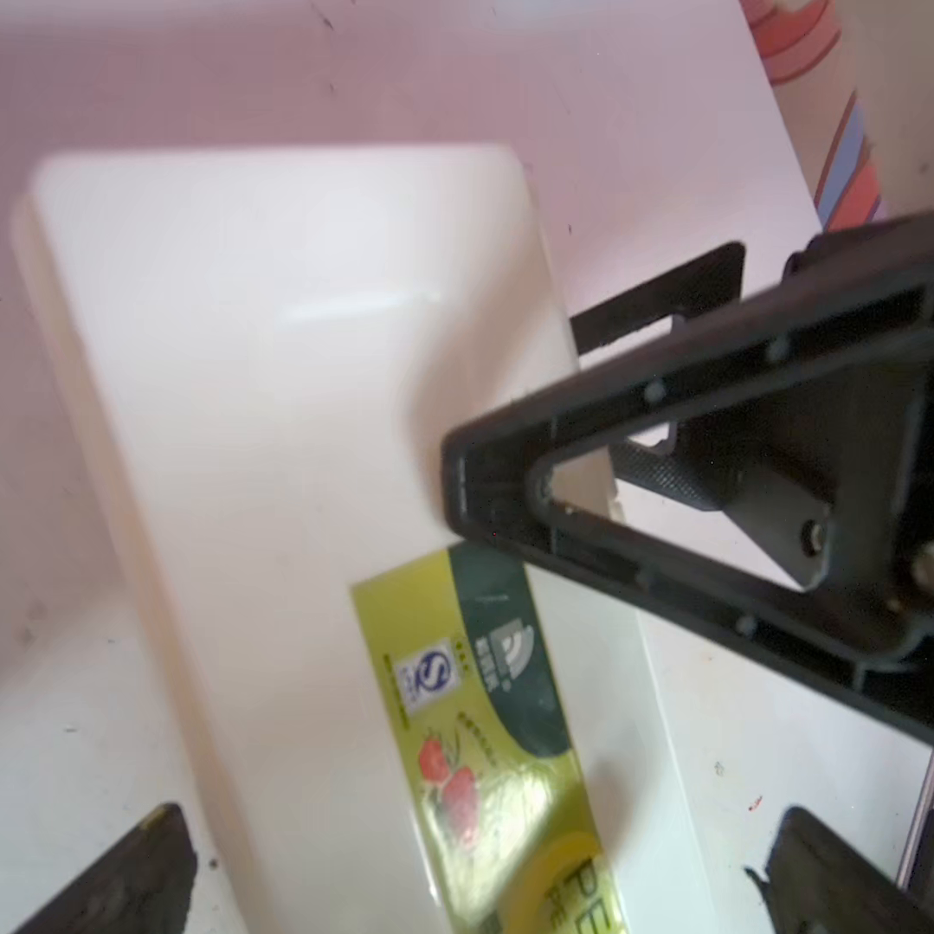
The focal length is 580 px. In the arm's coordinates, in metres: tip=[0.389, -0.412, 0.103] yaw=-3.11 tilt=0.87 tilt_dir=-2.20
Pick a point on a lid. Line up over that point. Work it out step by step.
Lid: pixel (267, 404)
Where the gripper would land: (451, 829)
Gap right in the picture ≈ -0.037 m
Gap up in the picture ≈ 0.061 m
Picture right, in the arm's axes = (cos(yaw), sin(yaw)) = (cos(-3.11), sin(-3.11)) = (-1.000, -0.032)
Picture up, in the arm's axes = (-sin(yaw), cos(yaw)) = (0.032, -1.000)
Move = gap right × picture right + gap up × picture up = -0.037 × (-1.000, -0.032) + 0.061 × (0.032, -1.000) = (0.039, -0.060) m
Goal = tip + move = (0.389, -0.412) + (0.039, -0.060) = (0.428, -0.472) m
Distance to move = √(0.039² + (-0.060)²) = 0.072 m
Lined up before moving (within 0.02 m)? 0.072 ≥ 0.02, so no
